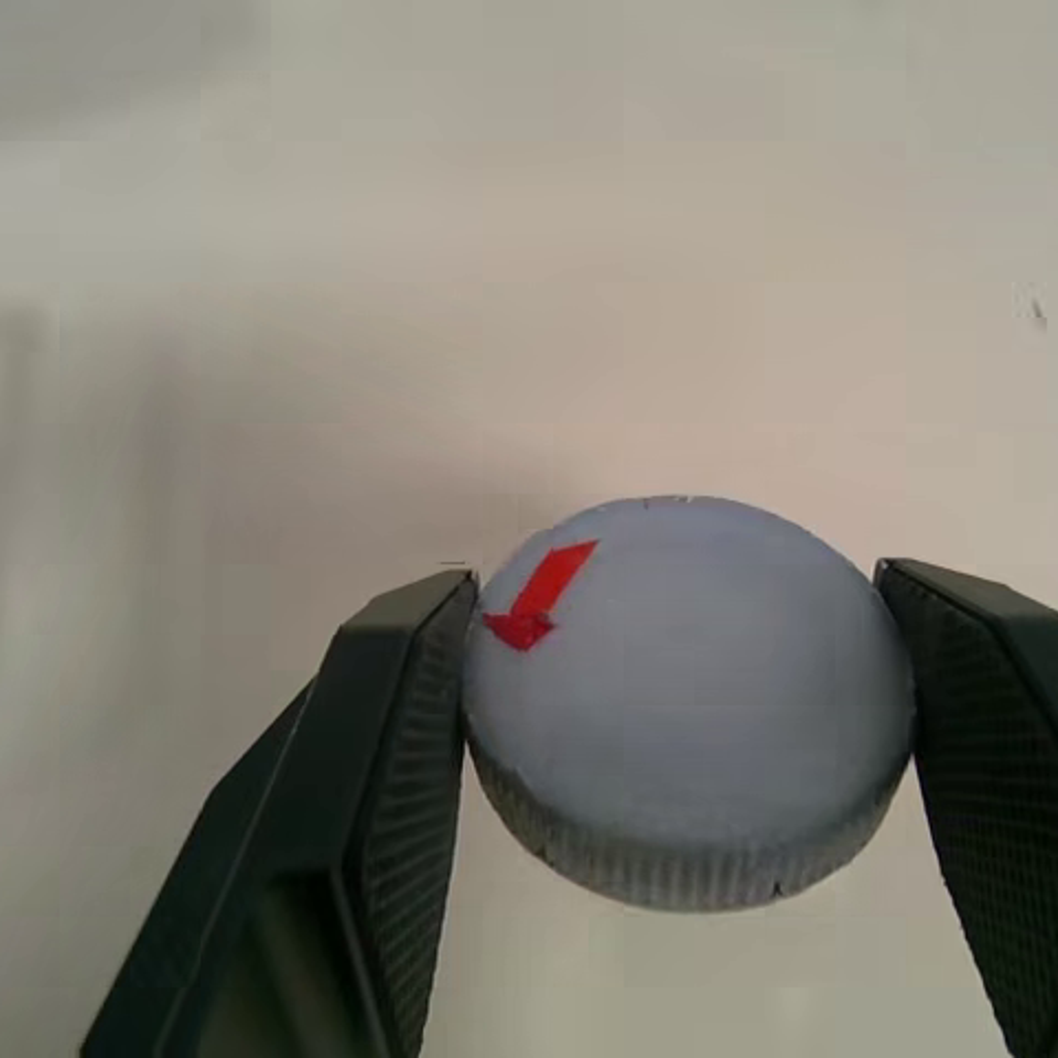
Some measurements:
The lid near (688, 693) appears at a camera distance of 8.1 cm.
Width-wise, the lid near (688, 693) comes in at 4.5 cm.
